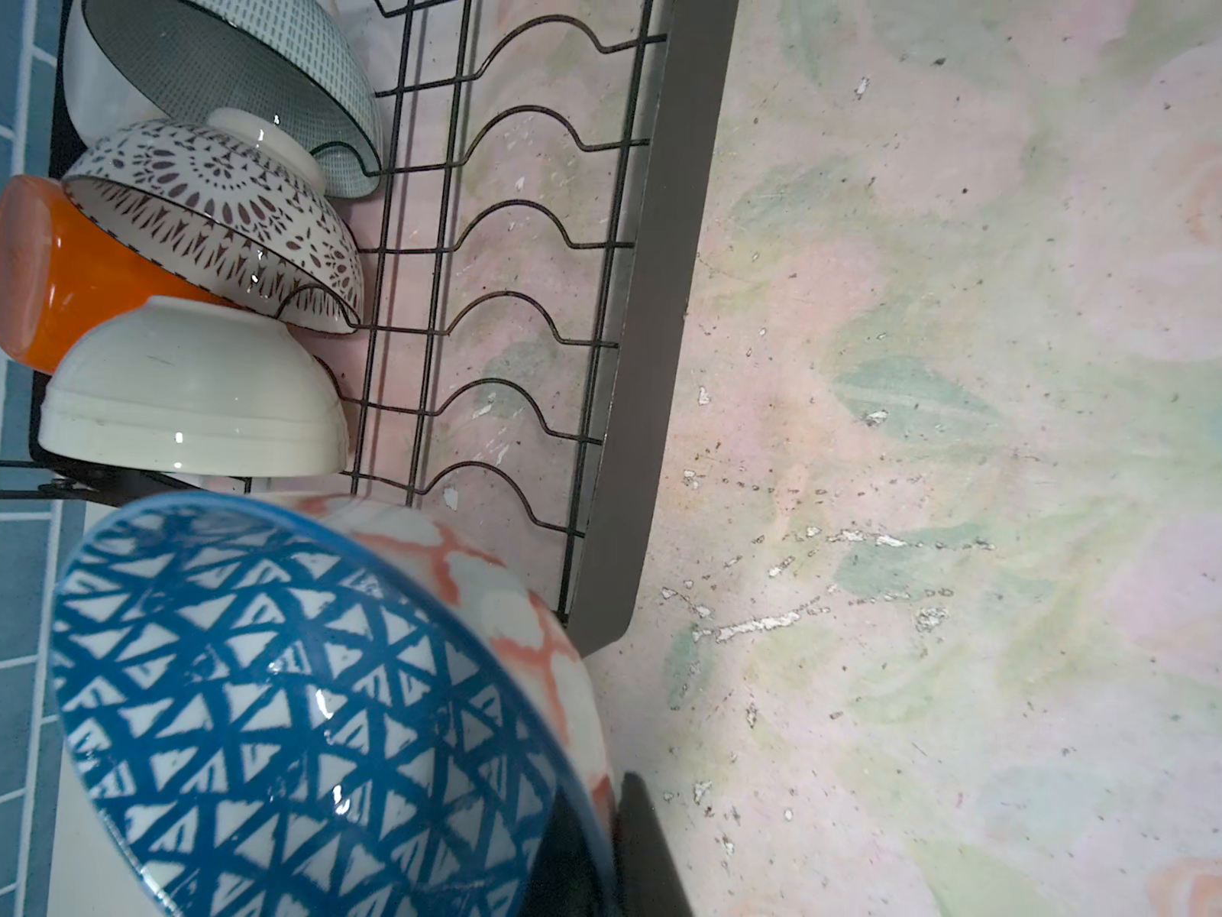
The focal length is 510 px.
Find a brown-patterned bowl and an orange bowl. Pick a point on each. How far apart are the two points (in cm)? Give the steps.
Brown-patterned bowl: pixel (218, 222), depth ≈ 19.3 cm
Orange bowl: pixel (42, 270), depth ≈ 23.2 cm
Difference across the image ≈ 10.8 cm
Depth difference = 23.2 − 19.3 = 3.9 cm
Distance = √(difference across the image² + depth difference²) = √(10.8² + 3.9²) = 11.5 cm
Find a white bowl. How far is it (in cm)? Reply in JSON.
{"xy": [194, 390], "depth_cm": 19.6}
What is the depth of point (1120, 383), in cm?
15.3
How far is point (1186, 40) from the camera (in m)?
0.147
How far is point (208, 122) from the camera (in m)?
0.224
